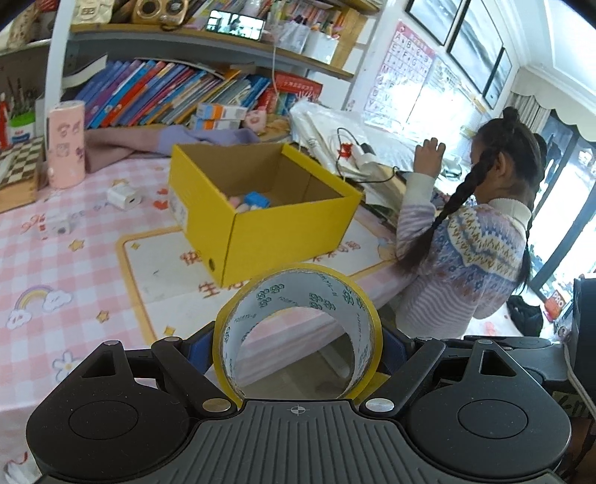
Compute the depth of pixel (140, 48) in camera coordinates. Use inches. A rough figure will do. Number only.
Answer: 22
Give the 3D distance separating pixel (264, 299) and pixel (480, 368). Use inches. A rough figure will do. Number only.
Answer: 5
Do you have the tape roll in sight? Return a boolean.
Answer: True
